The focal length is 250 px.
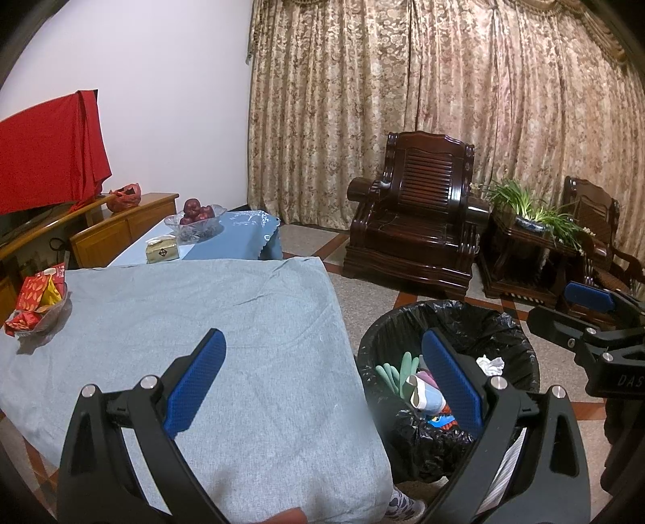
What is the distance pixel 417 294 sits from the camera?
4.766ft

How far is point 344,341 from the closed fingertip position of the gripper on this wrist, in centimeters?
29.0

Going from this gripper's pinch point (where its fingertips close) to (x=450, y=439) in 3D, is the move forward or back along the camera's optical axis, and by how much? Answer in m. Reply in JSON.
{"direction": "forward", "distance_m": 0.083}

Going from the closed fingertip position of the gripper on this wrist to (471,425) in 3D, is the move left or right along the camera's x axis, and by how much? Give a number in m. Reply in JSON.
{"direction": "right", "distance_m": 0.048}

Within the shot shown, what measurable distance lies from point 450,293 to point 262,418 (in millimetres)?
1321

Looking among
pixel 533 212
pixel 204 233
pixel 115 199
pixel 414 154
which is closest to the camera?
pixel 204 233

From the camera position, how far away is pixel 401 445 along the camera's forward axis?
0.243 metres

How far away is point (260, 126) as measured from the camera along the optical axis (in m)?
2.332

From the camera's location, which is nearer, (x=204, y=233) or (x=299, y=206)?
(x=204, y=233)

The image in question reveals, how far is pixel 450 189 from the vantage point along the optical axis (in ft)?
5.362

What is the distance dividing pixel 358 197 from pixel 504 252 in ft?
3.318

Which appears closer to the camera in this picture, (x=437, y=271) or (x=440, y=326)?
(x=440, y=326)

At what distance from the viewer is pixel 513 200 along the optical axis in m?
1.299

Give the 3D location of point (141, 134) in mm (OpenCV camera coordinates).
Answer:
(-1393, -993, 1309)

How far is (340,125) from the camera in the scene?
79.91 inches

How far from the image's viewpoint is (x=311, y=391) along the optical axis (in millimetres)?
338

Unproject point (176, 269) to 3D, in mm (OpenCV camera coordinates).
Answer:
(-440, 15, 648)

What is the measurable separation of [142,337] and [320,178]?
2.187m

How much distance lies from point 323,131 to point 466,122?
1305 millimetres

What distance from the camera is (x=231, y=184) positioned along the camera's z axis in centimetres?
243.9

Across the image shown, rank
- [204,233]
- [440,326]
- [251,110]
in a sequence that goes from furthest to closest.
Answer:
[251,110] → [204,233] → [440,326]

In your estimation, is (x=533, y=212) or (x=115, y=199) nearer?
(x=115, y=199)

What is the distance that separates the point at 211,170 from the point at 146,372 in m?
2.255

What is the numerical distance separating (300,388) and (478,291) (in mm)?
1572

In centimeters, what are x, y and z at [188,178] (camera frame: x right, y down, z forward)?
(-122.1, -77.7, 190.3)

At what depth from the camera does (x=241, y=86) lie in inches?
81.57

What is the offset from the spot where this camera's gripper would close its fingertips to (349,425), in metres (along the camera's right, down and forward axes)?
(0.033, 0.178, 0.148)
